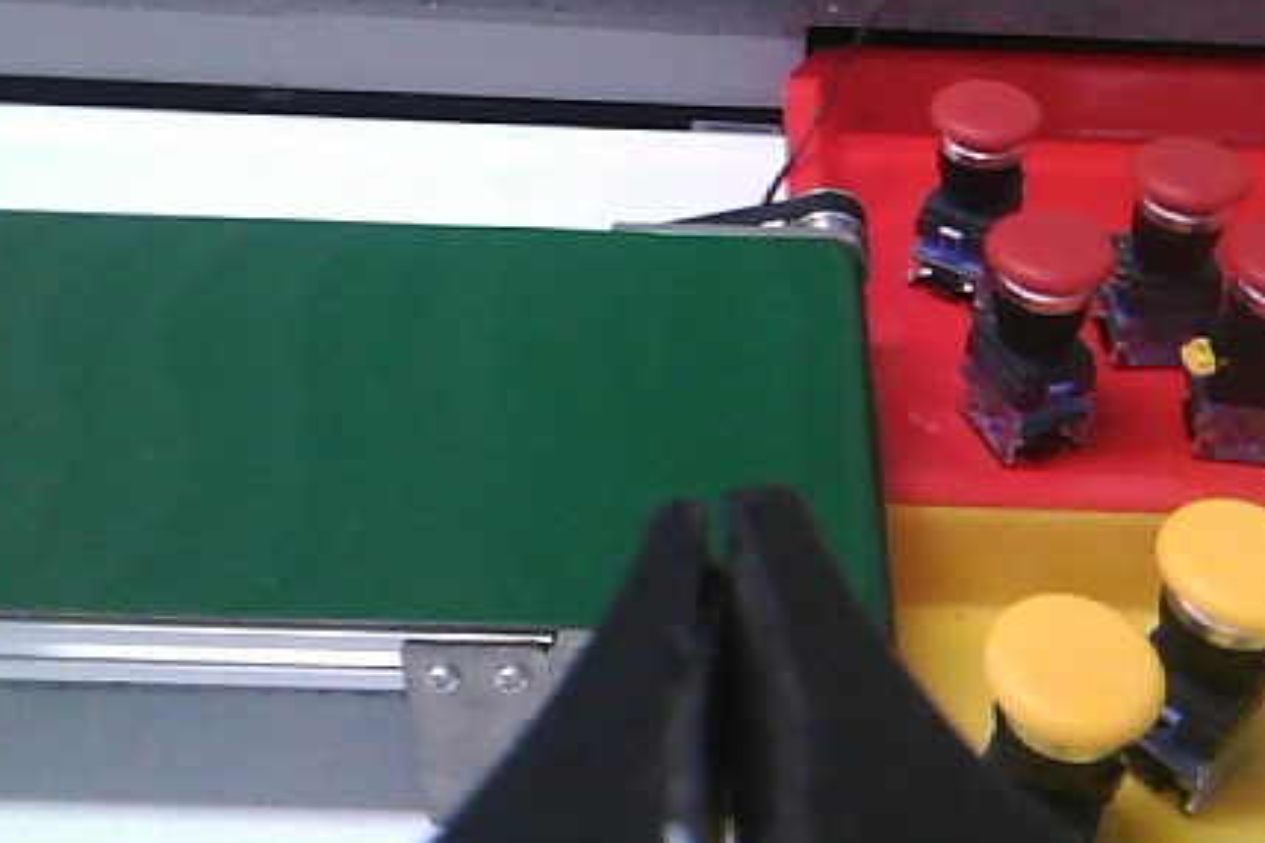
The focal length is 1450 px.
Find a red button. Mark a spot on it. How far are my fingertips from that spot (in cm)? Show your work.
Where the fingertips would meet: pixel (747, 612), depth ≈ 11.7 cm
Red button: pixel (992, 116), depth ≈ 48.6 cm
Forward = object depth - fingertip depth = 48.6 - 11.7 = 36.9 cm
Right of the fingertips ≈ 9.2 cm
Down from the fingertips ≈ -6.5 cm
Distance = √(forward² + right² + down²) = √(36.9² + 9.2² + (-6.5)²) = 38.6 cm
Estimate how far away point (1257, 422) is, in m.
0.45
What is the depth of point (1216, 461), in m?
0.46
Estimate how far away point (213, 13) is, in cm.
59.8
